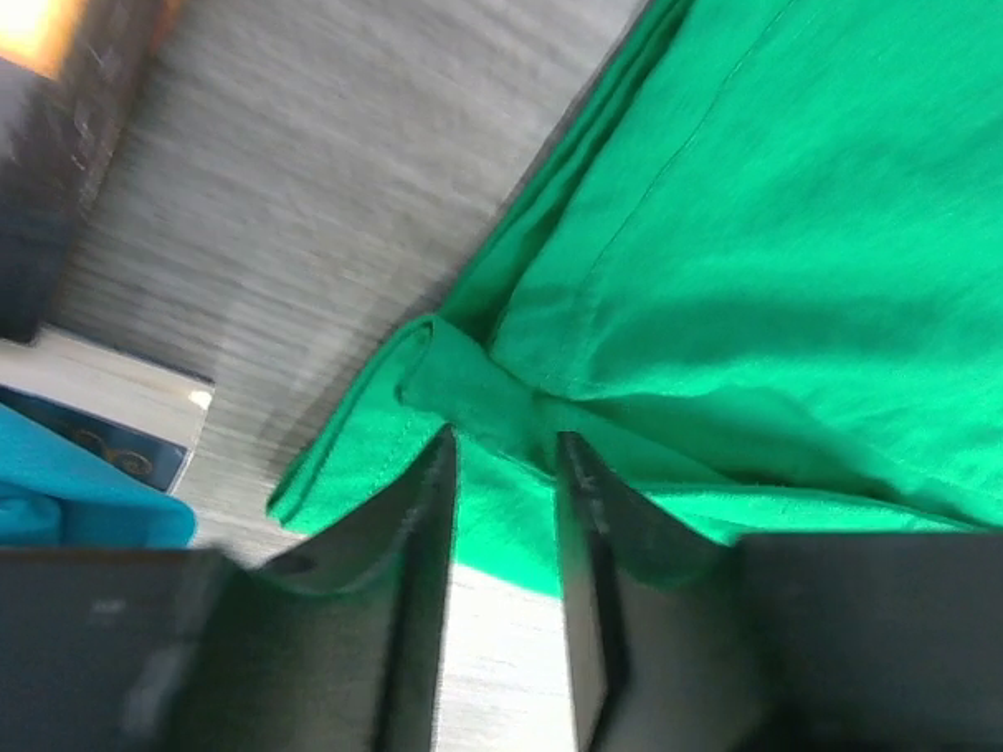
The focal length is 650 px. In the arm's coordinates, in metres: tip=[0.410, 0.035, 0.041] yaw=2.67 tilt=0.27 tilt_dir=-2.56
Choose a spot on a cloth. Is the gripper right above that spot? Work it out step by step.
Cloth: pixel (58, 494)
Going straight down, the gripper lands at: (501, 387)
Offset right in the image ≈ -0.087 m
Offset up in the image ≈ 0.012 m (measured parallel to the ground, though from here the point appears below the landing spot)
Image right, in the arm's axes = (cos(yaw), sin(yaw)) = (cos(2.67), sin(2.67)) = (-0.891, 0.454)
Image up, in the arm's axes = (-sin(yaw), cos(yaw)) = (-0.454, -0.891)
Move = offset right × image right + offset up × image up = -0.087 × (-0.891, 0.454) + 0.012 × (-0.454, -0.891) = (0.072, -0.050) m
New position = tip + move = (0.410, 0.035) + (0.072, -0.050) = (0.482, -0.015) m
Length of the move = √(0.072² + (-0.050)²) = 0.088 m
Lined up (within 0.02 m)? 0.088 ≥ 0.02, so no
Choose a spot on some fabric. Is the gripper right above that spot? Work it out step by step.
Fabric: pixel (767, 280)
Going straight down, the gripper lands at: (501, 387)
Offset right in the image ≈ 0.068 m
Offset up in the image ≈ 0.022 m
Image right, in the arm's axes = (cos(yaw), sin(yaw)) = (cos(2.67), sin(2.67)) = (-0.891, 0.454)
Image up, in the arm's axes = (-sin(yaw), cos(yaw)) = (-0.454, -0.891)
Move = offset right × image right + offset up × image up = 0.068 × (-0.891, 0.454) + 0.022 × (-0.454, -0.891) = (-0.071, 0.011) m
New position = tip + move = (0.410, 0.035) + (-0.071, 0.011) = (0.339, 0.046) m
Length of the move = √((-0.071)² + 0.011²) = 0.072 m
Lined up (within 0.02 m)? 0.072 ≥ 0.02, so no
